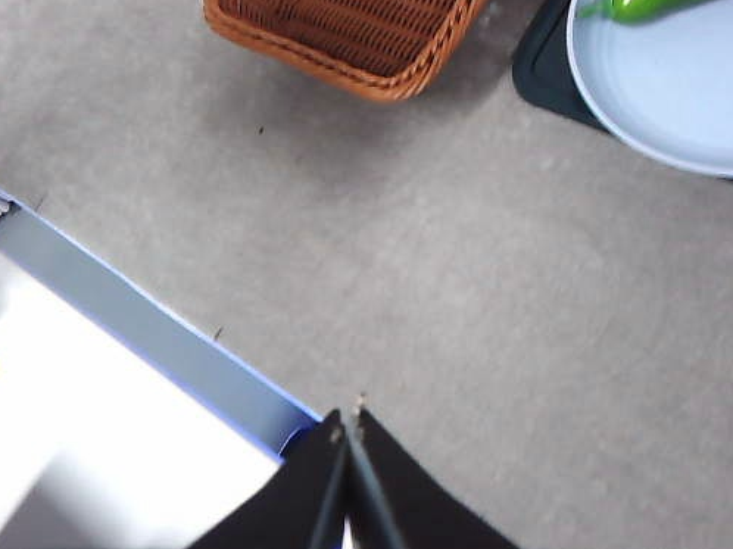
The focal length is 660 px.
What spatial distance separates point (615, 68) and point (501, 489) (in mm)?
262

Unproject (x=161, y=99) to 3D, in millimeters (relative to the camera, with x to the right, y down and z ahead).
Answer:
(-170, -145, 551)

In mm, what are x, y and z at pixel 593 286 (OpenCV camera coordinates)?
(133, 7, 392)

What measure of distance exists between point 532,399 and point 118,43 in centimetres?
46.4

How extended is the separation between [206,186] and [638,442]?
0.347 metres

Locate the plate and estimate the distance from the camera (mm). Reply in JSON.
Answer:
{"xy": [705, 94], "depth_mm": 396}

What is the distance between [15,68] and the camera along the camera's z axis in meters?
0.627

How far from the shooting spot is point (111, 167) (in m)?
0.549

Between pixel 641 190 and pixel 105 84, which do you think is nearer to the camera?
pixel 641 190

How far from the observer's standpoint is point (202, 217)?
0.504 m

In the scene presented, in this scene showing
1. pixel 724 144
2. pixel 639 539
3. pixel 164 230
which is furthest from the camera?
pixel 164 230

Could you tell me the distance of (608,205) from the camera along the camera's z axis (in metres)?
0.403

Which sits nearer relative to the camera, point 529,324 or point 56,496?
point 529,324

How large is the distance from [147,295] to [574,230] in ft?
1.013

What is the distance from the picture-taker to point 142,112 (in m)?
0.555

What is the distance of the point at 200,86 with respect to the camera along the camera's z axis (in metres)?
0.540

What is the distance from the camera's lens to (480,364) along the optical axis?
0.401 meters

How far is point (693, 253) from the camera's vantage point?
14.92 inches
